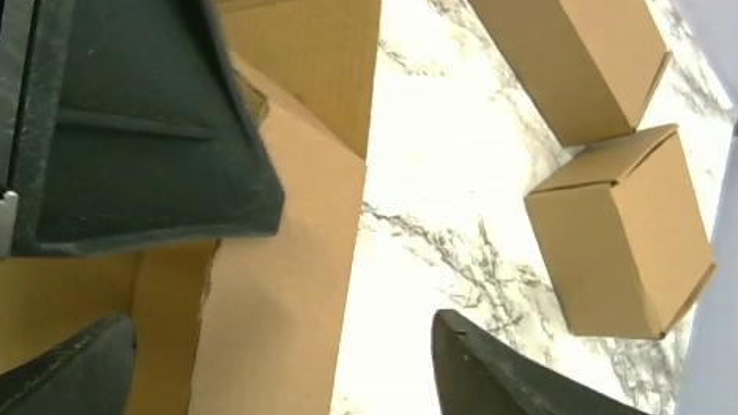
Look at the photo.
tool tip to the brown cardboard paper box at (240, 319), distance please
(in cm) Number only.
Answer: 1.5
